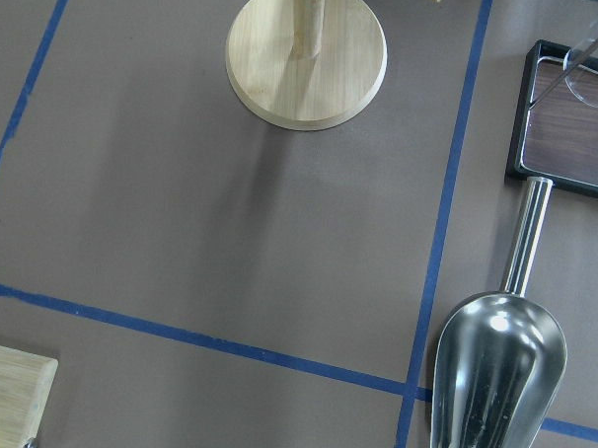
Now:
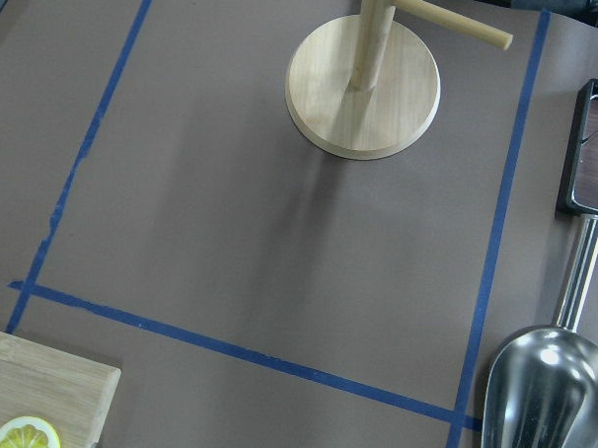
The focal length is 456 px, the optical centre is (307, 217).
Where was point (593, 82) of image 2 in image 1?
[540, 43]
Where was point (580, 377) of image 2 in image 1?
[529, 342]
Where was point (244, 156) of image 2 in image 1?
[183, 130]
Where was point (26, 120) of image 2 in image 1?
out of view
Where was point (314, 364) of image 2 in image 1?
[263, 344]
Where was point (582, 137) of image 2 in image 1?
[530, 100]
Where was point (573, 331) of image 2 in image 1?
[521, 296]
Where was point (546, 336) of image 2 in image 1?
[495, 302]
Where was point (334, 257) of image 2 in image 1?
[280, 232]
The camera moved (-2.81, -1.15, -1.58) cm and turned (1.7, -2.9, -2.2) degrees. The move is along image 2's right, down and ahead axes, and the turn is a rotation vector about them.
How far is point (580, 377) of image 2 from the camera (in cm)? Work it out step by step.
In image 1: (529, 342)
Lens distortion: small
Without the rotation = (529, 342) rotated by (-1.7, 2.9, 2.2) degrees = (555, 369)
Shift in x = 555 - 580 = -25 px
Pixels from centre = 555 - 307 = 248 px
Depth = (focal length · move right - pixels from centre · move ahead) / shift = (456 · (-2.81) - 248 · (-1.58)) / (-25) = (-1281.36 - (-391.84)) / (-25) = -889.52 / (-25) = 35.6 cm
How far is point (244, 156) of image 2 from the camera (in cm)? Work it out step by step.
In image 1: (183, 130)
Lens distortion: small
Without the rotation = (183, 130) rotated by (-1.7, 2.9, 2.2) degrees = (211, 141)
Shift in x = 211 - 244 = -33 px
Pixels from centre = 211 - 307 = -96 px
Depth = (focal length · move right - pixels from centre · move ahead) / shift = (456 · (-2.81) - (-96) · (-1.58)) / (-33) = (-1281.36 - 151.68) / (-33) = -1433.04 / (-33) = 43.4 cm
